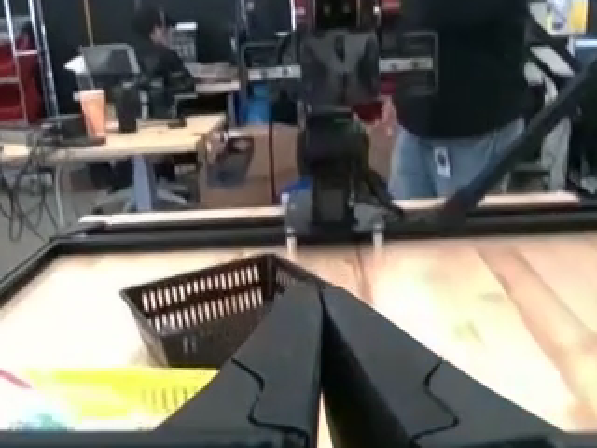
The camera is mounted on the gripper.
Input: the spot at (275,170) vs the spot at (49,96), which is further away
Reply in plain English.
Output: Farther: the spot at (49,96)
Input: Check: the spot at (400,290) nearer than 100 centimetres to camera? (Y/N)
Output: Y
Input: Let me know the depth of the spot at (258,142). Reply in plain English.
Output: The depth is 237.2 centimetres.
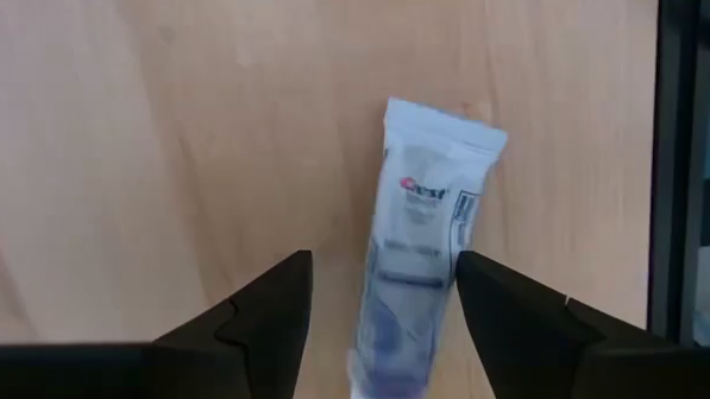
Input: the spot at (477,347) vs the spot at (551,71), which is further away
Reply in plain English.
Output: Farther: the spot at (551,71)
Input: Check: the spot at (221,189) nearer than 8 centimetres to camera? (Y/N)
Output: N
Input: Let me know the depth of the spot at (561,368). Reply in plain English.
Output: The depth is 6.2 centimetres.
